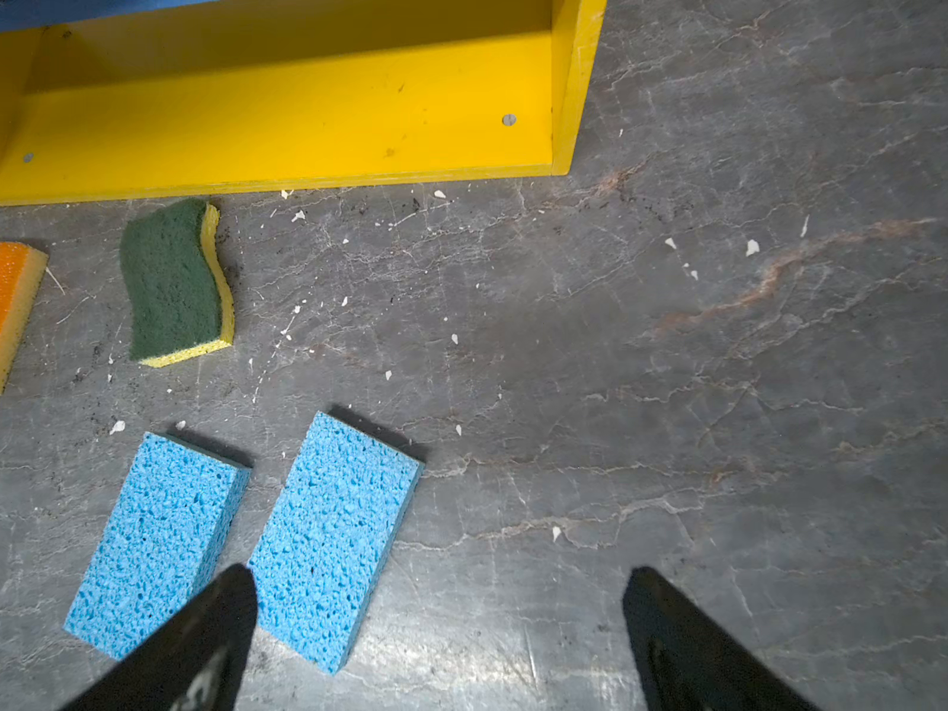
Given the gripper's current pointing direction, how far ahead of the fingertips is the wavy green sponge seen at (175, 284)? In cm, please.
roughly 21.3 cm
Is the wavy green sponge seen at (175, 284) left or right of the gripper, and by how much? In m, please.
0.197 m left
